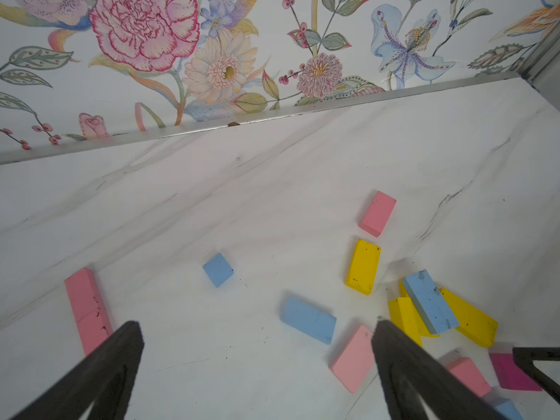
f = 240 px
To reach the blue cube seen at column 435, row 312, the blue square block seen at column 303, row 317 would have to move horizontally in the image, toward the right.
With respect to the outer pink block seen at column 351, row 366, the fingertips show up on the left side of the frame.
